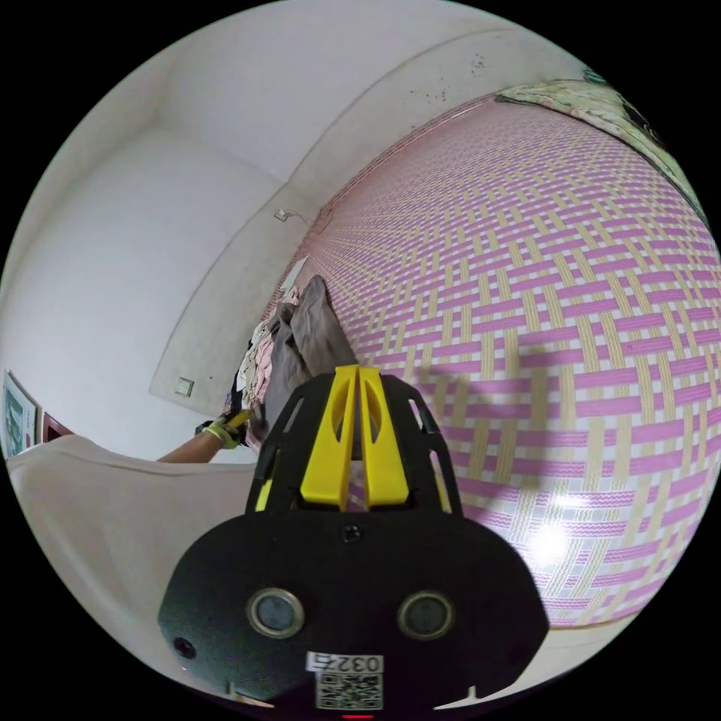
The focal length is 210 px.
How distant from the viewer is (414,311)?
1.093 feet

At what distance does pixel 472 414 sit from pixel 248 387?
957mm

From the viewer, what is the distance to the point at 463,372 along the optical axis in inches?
9.13

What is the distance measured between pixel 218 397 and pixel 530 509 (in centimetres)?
158.3

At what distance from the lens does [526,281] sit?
20.5 centimetres

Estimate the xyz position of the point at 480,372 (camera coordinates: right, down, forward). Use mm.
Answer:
(132, 7, 216)

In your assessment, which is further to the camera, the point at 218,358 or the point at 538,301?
the point at 218,358

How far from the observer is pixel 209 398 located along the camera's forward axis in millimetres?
1201

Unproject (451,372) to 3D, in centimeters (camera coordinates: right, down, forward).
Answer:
(10.8, 0.8, 24.3)

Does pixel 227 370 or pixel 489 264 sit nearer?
pixel 489 264

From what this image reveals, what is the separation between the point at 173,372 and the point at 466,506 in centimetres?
157.8

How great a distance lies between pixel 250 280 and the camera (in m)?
1.294

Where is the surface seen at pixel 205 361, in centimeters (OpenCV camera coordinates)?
(-102.4, -3.3, 116.9)

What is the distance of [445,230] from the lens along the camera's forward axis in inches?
13.92

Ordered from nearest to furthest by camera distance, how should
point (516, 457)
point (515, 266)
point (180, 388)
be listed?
point (516, 457) < point (515, 266) < point (180, 388)

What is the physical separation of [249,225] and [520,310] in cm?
171.7

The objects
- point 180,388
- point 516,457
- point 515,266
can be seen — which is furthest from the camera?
point 180,388

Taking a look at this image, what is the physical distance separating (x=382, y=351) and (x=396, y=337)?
34 millimetres

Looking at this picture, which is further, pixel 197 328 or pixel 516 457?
pixel 197 328

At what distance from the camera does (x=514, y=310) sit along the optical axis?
208 mm

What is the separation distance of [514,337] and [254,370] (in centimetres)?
96.4

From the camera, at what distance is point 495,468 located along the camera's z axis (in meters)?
0.164

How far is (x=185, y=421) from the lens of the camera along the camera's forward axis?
109.0 centimetres
